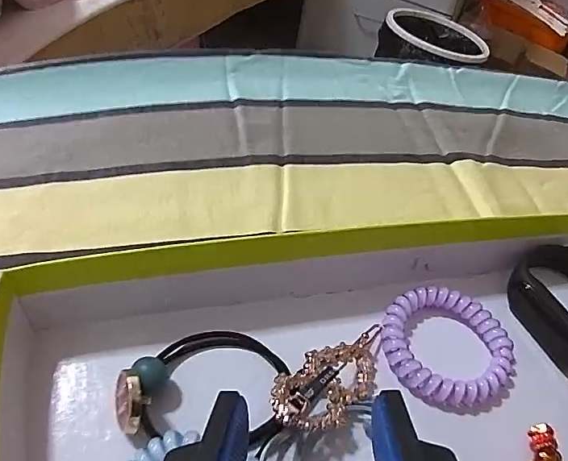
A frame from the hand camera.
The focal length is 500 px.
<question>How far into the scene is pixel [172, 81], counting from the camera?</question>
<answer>approximately 28.9cm</answer>
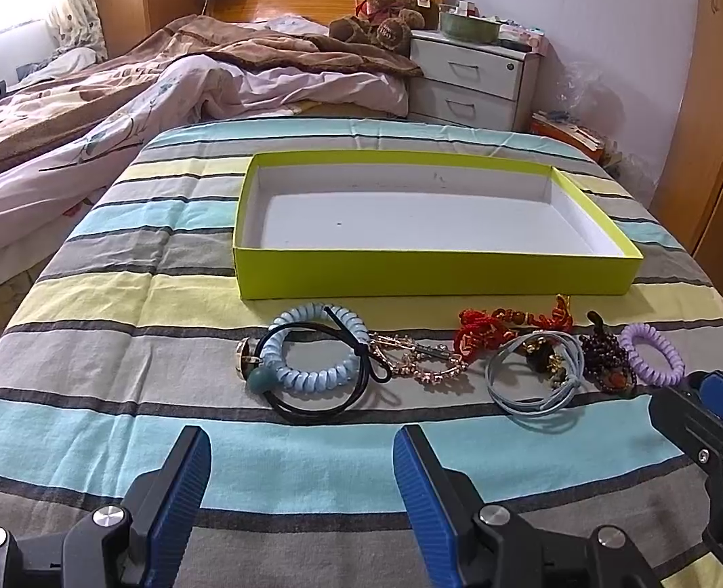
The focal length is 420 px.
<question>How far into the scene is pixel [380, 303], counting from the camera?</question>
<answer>approximately 24.2cm</answer>
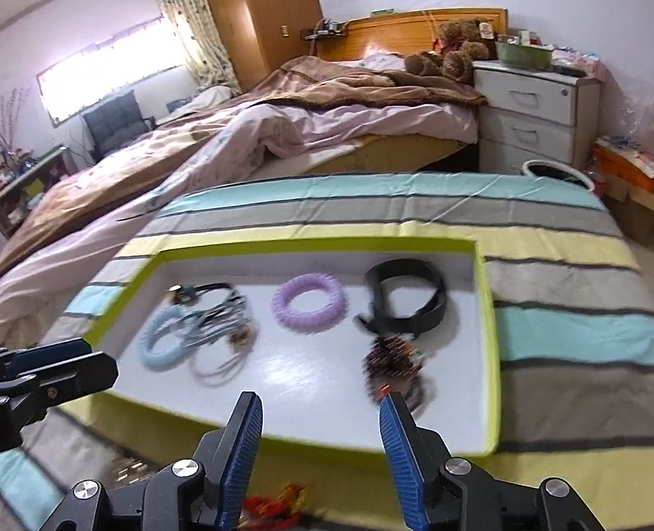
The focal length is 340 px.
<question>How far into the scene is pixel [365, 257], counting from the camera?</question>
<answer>approximately 25.3cm</answer>
